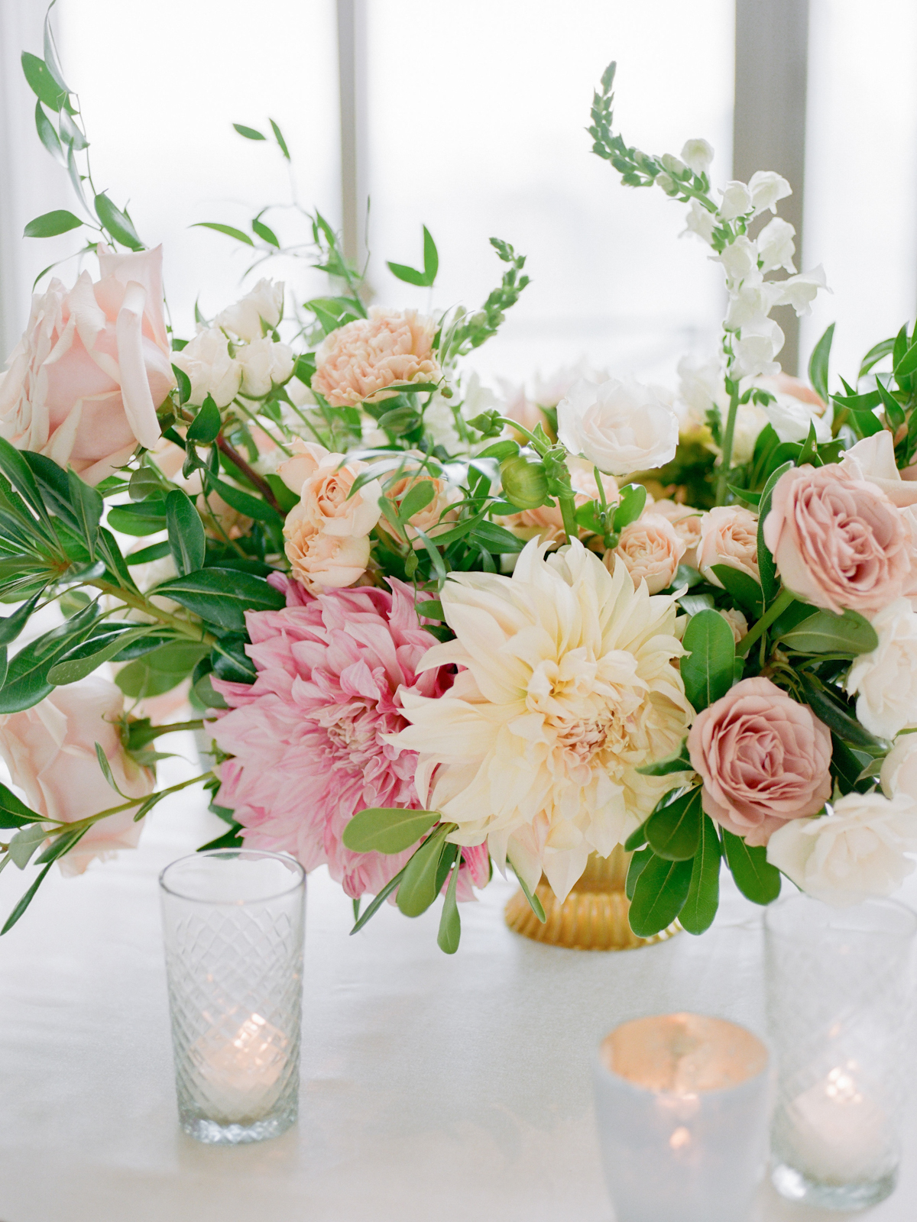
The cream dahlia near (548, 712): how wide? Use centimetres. around 15.7cm
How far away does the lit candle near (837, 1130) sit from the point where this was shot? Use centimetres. around 73.7cm
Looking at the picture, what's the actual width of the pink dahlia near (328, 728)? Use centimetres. around 14.5cm
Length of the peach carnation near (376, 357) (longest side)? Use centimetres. around 7.2cm
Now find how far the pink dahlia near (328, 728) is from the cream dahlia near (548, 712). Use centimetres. around 13.0cm
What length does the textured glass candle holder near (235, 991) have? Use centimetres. around 14.3cm
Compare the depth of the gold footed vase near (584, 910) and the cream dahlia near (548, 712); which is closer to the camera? the cream dahlia
